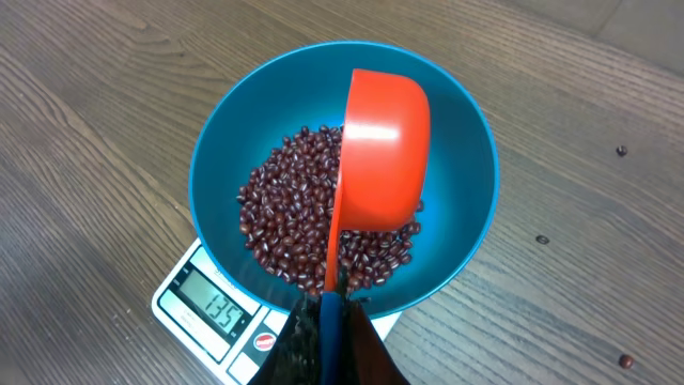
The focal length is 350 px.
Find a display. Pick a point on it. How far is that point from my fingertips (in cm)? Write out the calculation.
Where the fingertips would meet: pixel (338, 318), depth ~ 9.5 cm
Display: pixel (212, 303), depth ~ 25.1 cm
Forward = object depth - fingertip depth = 25.1 - 9.5 = 15.6 cm
Right of the fingertips ~ -9.2 cm
Down from the fingertips ~ 4.7 cm
Straight-line distance = sqrt(forward**2 + right**2 + down**2) = sqrt(15.6**2 + (-9.2)**2 + 4.7**2) = 18.7 cm
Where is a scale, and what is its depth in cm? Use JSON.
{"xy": [227, 327], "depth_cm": 24.5}
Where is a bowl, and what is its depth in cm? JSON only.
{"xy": [289, 96], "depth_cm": 24.4}
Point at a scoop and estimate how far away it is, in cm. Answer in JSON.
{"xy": [386, 134], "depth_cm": 12.4}
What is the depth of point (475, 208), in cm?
18.9
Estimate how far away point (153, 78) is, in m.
0.36
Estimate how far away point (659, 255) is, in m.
0.26
